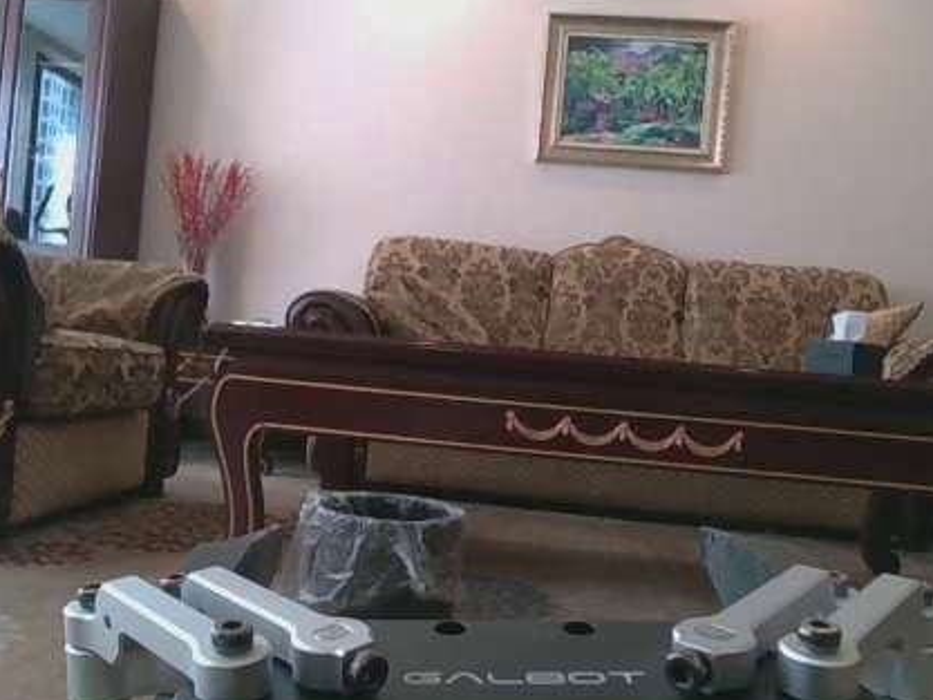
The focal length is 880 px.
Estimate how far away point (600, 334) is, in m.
3.431
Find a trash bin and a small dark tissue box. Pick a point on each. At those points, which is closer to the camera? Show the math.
Trash bin: at (379, 555), depth: about 117.0 cm
Small dark tissue box: at (835, 354), depth: about 197.1 cm
Compare the depths: 117.0 < 197.1
Closer: trash bin
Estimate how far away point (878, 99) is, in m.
3.633
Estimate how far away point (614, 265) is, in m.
3.500
